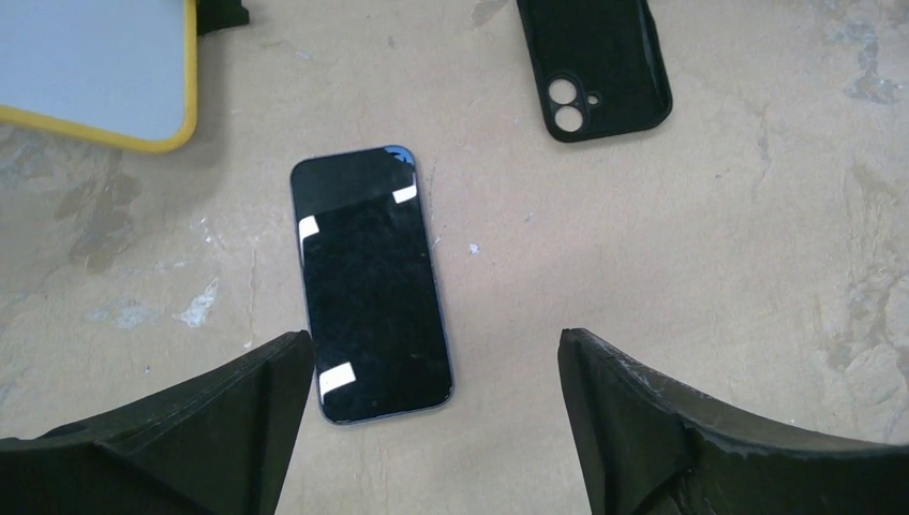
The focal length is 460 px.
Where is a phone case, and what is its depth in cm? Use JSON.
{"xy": [600, 64], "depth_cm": 27.7}
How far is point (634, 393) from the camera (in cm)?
9.1
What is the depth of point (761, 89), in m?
0.282
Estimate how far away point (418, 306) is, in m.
0.248
